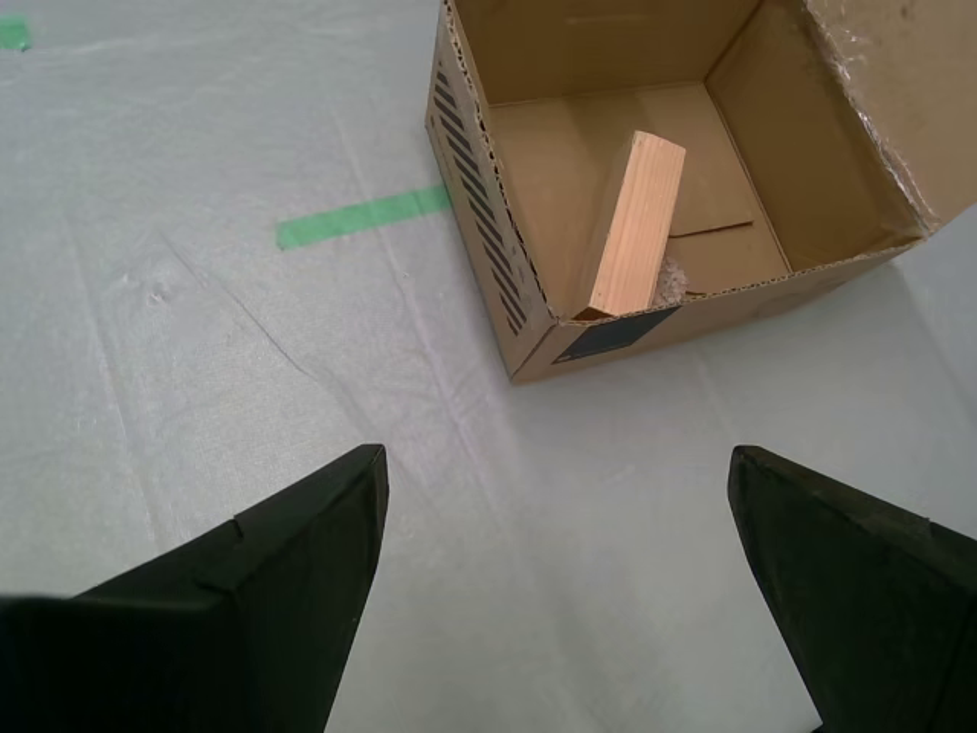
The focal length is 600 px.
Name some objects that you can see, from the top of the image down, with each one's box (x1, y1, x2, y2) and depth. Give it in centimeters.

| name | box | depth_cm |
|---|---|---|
| brown cardboard box | [426, 0, 977, 382] | 38.2 |
| wooden block | [569, 131, 685, 318] | 34.0 |
| green tape strip | [276, 185, 450, 250] | 39.0 |

